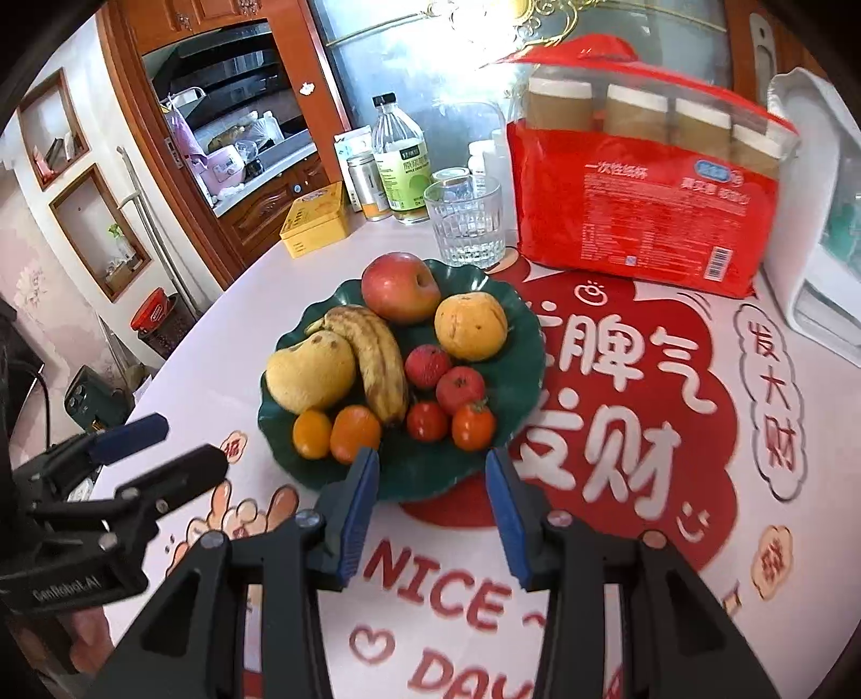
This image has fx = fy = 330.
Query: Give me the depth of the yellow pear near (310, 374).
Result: 22.5 centimetres.
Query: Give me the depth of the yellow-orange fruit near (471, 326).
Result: 22.7 centimetres.
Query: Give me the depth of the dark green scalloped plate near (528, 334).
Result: 24.5 centimetres.
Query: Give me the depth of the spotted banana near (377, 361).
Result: 23.8 centimetres.
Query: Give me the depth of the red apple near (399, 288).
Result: 26.3 centimetres.
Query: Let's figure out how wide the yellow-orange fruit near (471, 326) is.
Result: 5.3 centimetres.
